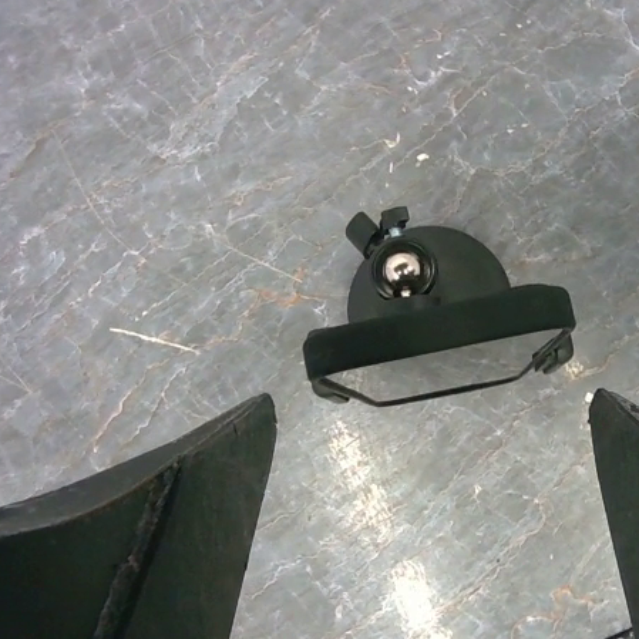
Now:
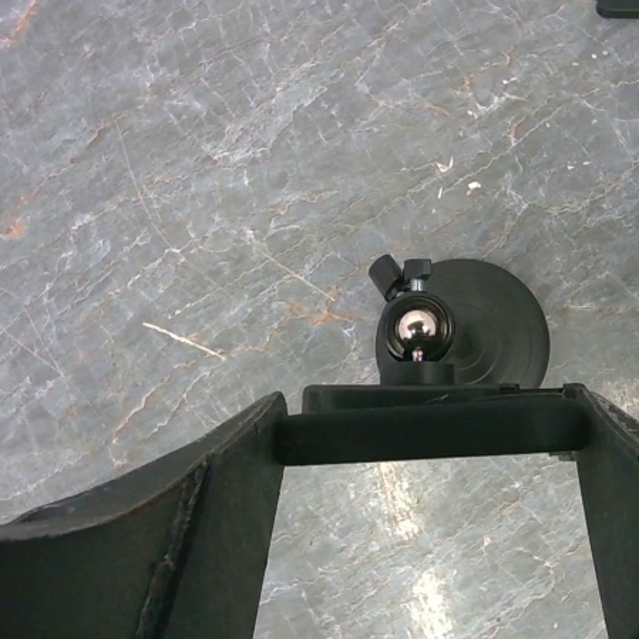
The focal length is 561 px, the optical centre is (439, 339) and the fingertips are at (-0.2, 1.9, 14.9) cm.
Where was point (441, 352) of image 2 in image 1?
[427, 288]
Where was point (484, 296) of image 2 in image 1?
[446, 258]
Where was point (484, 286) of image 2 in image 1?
[445, 249]
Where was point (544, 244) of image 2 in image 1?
[495, 204]
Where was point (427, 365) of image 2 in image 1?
[417, 298]
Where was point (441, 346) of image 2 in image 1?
[427, 284]
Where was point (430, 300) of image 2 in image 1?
[412, 243]
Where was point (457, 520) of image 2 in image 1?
[447, 473]
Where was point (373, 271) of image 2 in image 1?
[350, 229]
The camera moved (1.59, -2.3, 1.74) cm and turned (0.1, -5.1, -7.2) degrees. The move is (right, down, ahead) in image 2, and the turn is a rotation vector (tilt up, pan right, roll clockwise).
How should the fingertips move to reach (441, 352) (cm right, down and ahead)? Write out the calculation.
Same point in image 1: (427, 288)
Lens distortion: small
Without the rotation = (427, 288) rotated by (-0.1, 5.1, 7.2) degrees = (483, 291)
Disparity in y = 291 - 352 = -61 px
Pixels from centre = 291 - 339 = -48 px
Depth = (focal length * move down - pixels from centre * move ahead) / disparity = (561 * (-2.3) - (-48) * 1.74) / (-61) = (-1290.3 - (-83.52)) / (-61) = -1206.78 / (-61) = 19.8 cm
Right of the camera = (x - centre x) * depth / focal length = (441 - 439) * 19.8 / 561 = 0.1 cm
Down from the camera = (y - centre y) * depth / focal length = (352 - 339) * 19.8 / 561 = 0.5 cm
From the fingertips = (right, down, depth) - fingertips = (0.1, 0.5, 19.8) - (-0.2, 1.9, 14.9) = (0.3, -1.4, 4.9) cm
Between the fingers? no
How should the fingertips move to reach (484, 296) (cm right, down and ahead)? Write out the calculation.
Same point in image 1: (446, 258)
Lens distortion: small
Without the rotation = (446, 258) rotated by (-0.1, 5.1, 7.2) degrees = (506, 263)
Disparity in y = 263 - 296 = -33 px
Pixels from centre = 263 - 339 = -76 px
Depth = (focal length * move down - pixels from centre * move ahead) / disparity = (561 * (-2.3) - (-76) * 1.74) / (-33) = (-1290.3 - (-132.24)) / (-33) = -1158.06 / (-33) = 35.1 cm
Right of the camera = (x - centre x) * depth / focal length = (484 - 439) * 35.1 / 561 = 2.8 cm
Down from the camera = (y - centre y) * depth / focal length = (296 - 339) * 35.1 / 561 = -2.7 cm
From the fingertips = (right, down, depth) - fingertips = (2.8, -2.7, 35.1) - (-0.2, 1.9, 14.9) = (3.0, -4.6, 20.2) cm
Between the fingers? no
